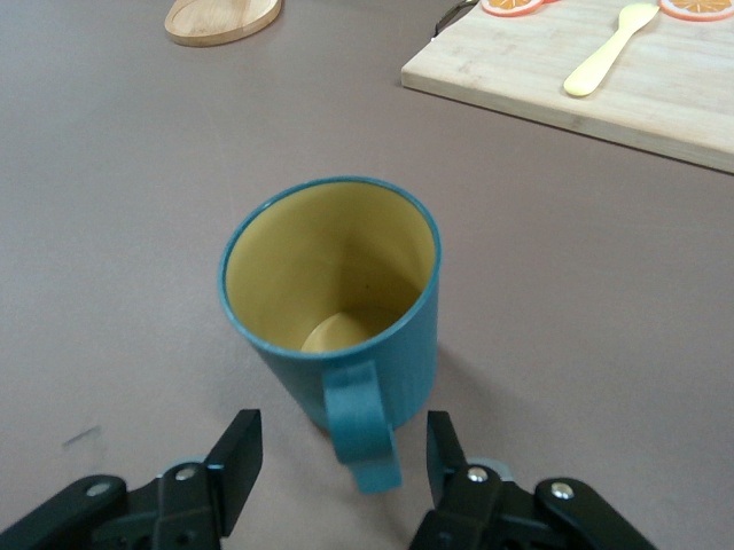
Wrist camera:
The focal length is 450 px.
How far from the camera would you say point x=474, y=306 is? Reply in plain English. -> 25.2 cm.
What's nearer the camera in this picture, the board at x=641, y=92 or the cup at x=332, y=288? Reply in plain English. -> The cup is closer to the camera.
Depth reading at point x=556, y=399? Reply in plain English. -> The camera is 21.5 cm from point x=556, y=399.
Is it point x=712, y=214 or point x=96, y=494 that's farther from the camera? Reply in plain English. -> I think point x=712, y=214.
